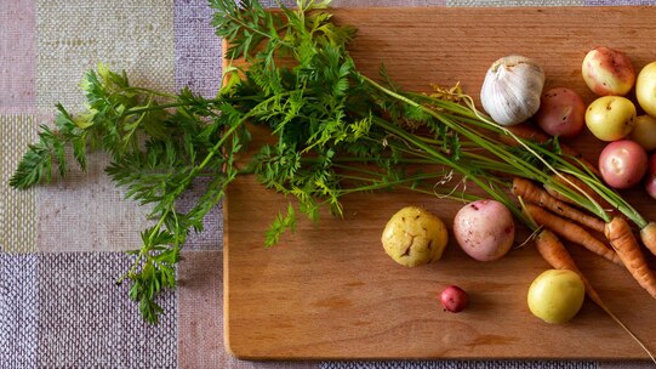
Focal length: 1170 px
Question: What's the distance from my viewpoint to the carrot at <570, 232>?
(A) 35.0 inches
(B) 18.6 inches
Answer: A

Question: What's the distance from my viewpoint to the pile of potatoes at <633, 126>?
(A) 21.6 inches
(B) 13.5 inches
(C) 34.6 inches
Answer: C

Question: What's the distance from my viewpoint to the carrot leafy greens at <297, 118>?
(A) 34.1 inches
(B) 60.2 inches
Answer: A

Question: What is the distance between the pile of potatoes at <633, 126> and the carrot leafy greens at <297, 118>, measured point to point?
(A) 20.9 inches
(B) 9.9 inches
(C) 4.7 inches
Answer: B

